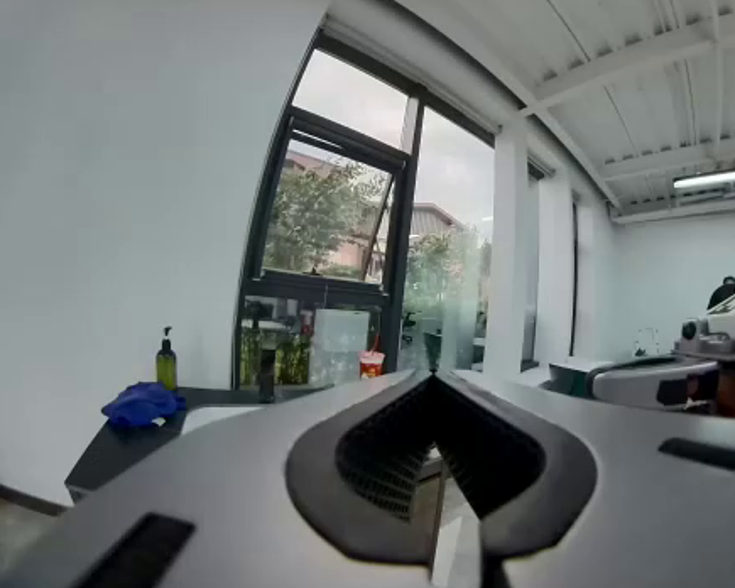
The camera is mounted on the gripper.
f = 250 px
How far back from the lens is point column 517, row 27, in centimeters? 89.3 centimeters.
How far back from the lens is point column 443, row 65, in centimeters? 117.8 centimeters.
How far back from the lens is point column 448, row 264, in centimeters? 179.4 centimeters.
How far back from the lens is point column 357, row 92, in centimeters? 132.5 centimeters.
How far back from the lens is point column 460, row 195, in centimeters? 178.0 centimeters.
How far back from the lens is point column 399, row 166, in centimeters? 138.4 centimeters.
